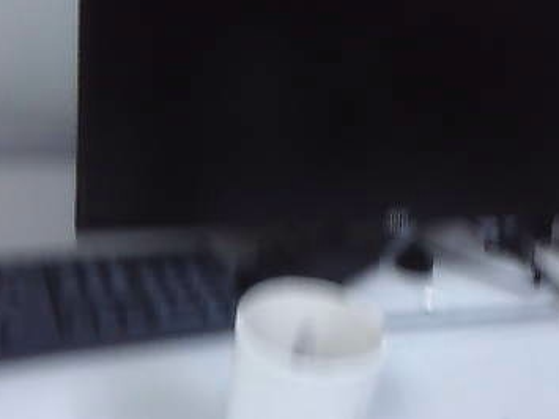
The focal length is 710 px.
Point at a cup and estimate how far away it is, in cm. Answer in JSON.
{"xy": [307, 342], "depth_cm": 41.9}
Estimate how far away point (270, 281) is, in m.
0.62
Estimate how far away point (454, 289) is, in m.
0.72
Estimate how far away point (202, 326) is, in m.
0.55
